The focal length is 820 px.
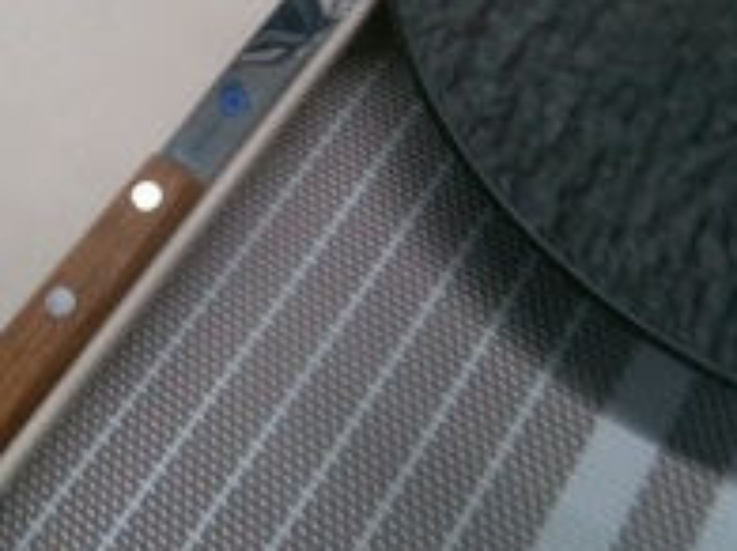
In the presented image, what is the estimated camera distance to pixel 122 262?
0.155m

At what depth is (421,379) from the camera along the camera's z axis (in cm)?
16.4

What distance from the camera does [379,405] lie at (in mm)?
162

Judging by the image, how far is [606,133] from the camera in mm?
169

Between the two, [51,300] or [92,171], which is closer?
[51,300]

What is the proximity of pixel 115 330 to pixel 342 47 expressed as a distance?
77mm

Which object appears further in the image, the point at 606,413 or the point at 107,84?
the point at 107,84

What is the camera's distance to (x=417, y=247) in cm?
17.4

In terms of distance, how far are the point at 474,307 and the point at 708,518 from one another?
54 millimetres

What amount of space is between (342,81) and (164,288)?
6.3 cm

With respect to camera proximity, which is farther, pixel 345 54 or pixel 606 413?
pixel 345 54

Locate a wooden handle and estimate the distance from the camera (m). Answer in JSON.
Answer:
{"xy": [28, 364], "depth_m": 0.147}

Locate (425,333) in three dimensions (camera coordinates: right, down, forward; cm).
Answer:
(1.1, 1.1, 16.8)

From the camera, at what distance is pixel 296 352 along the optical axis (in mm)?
165

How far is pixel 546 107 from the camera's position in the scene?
168 millimetres

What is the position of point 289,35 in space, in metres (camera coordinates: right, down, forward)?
(-0.018, -0.054, 0.180)

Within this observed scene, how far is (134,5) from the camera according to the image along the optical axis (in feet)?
0.630

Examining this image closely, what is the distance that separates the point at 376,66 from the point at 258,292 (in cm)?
6.1
